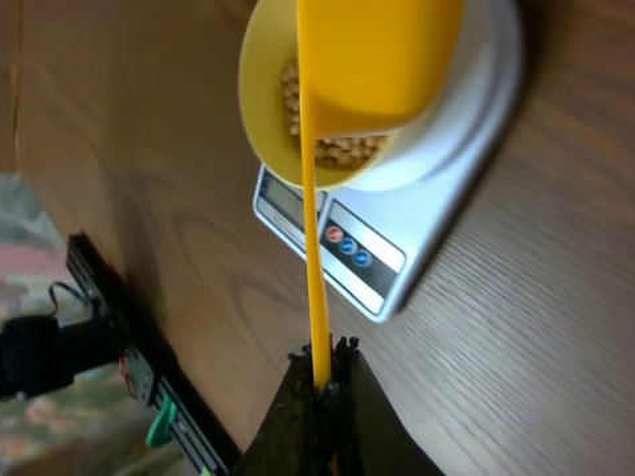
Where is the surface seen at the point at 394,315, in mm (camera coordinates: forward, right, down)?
(300, 54, 54)

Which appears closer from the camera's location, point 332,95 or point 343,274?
point 332,95

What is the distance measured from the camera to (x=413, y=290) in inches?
11.32

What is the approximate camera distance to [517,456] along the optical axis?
0.833 ft

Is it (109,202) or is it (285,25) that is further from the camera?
(109,202)

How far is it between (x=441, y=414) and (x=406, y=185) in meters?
0.15

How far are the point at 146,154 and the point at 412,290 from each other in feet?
1.20

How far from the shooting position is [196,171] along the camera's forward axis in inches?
17.27

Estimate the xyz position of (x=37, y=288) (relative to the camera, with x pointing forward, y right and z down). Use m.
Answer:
(1.086, -0.715, 0.130)

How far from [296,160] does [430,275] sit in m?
0.11

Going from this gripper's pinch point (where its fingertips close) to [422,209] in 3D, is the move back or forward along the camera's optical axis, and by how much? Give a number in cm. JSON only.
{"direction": "forward", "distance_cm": 15.6}

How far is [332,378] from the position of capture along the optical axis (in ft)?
0.26

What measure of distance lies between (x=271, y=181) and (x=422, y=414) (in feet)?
0.67

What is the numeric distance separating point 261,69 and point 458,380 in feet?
0.75

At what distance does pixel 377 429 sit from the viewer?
0.06 metres

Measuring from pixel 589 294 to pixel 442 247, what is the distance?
83 mm

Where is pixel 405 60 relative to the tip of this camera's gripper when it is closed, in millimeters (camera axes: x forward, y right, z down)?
(3, 21, -75)

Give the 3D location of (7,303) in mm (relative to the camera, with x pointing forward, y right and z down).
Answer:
(1055, -771, 163)

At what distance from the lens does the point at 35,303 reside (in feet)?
3.63

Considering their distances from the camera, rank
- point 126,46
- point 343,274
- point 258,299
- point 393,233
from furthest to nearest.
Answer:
point 126,46 → point 258,299 → point 343,274 → point 393,233

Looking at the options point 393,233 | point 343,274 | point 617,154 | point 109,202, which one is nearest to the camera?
point 617,154

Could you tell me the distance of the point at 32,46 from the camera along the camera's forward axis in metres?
0.72

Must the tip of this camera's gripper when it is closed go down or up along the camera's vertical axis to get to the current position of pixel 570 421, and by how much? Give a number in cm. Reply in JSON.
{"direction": "down", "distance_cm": 6.5}

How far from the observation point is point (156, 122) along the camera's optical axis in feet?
1.58

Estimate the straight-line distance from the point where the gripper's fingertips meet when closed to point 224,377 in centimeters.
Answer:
38.4

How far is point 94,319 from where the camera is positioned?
0.55 m

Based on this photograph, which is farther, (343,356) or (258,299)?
(258,299)
